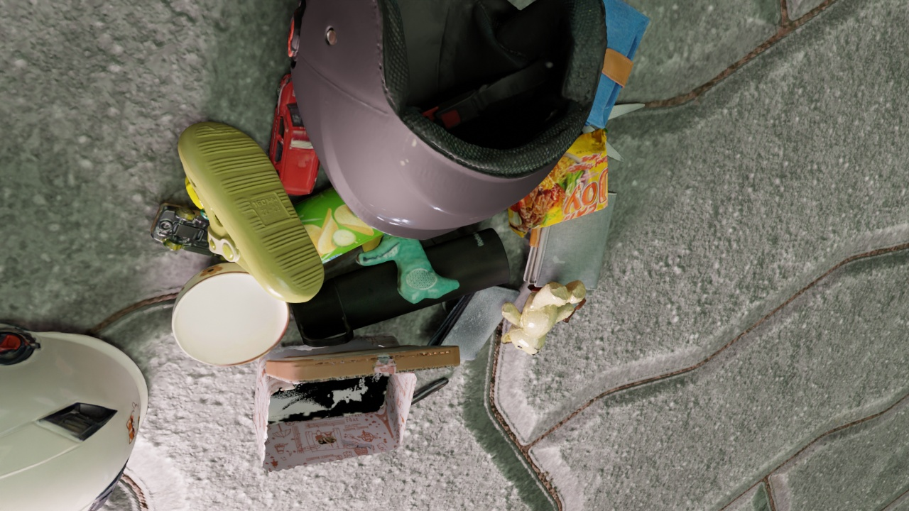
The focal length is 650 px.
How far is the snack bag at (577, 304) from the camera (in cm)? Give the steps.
Edge pixels: (530, 294), (585, 294)
Physical size parallel to the image plane ≈ 7.5 cm
Size in pixels = 585 − 530 = 55 px
Distance = focal length × physical size ÷ size in pixels = 650 × 7.5 ÷ 55 = 88.6 cm
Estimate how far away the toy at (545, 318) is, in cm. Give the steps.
Edge pixels: (580, 280), (516, 347)
Physical size parallel to the image plane ≈ 11.8 cm
Size in pixels = √((580 − 516)² + (347 − 280)²) = 93 px
Distance = focal length × physical size ÷ size in pixels = 650 × 11.8 ÷ 93 = 82.5 cm
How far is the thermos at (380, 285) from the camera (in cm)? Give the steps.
Edge pixels: (297, 327), (505, 250)
Physical size parallel to the image plane ≈ 25.0 cm
Size in pixels = √((505 − 297)² + (327 − 250)²) = 222 px
Distance = focal length × physical size ÷ size in pixels = 650 × 25.0 ÷ 222 = 73.2 cm
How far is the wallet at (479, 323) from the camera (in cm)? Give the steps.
Edge pixels: (512, 289), (461, 361)
Physical size parallel to the image plane ≈ 11.2 cm
Size in pixels = √((512 − 461)² + (361 − 289)²) = 88 px
Distance = focal length × physical size ÷ size in pixels = 650 × 11.2 ÷ 88 = 82.7 cm
